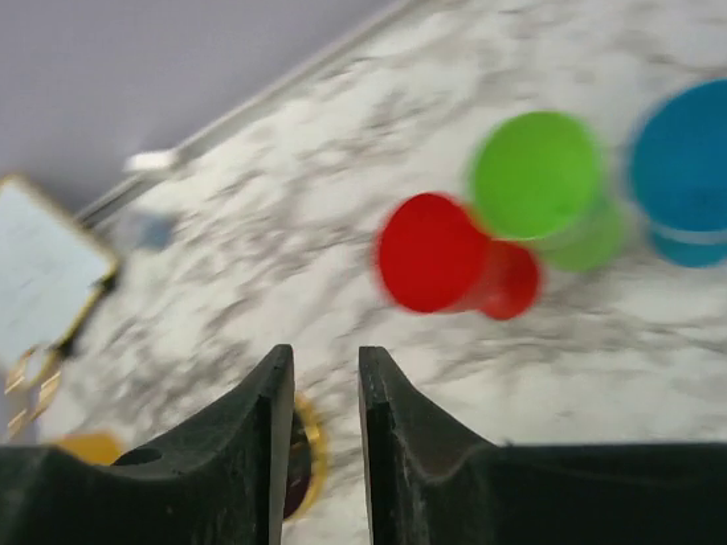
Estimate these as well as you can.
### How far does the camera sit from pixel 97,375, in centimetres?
~80 cm.

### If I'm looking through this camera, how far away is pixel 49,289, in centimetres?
~80 cm.

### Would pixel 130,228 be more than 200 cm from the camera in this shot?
Nope.

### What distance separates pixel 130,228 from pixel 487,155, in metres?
~0.57 m.

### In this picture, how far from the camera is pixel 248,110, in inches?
~28 in.

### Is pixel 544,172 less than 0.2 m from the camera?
Nope.

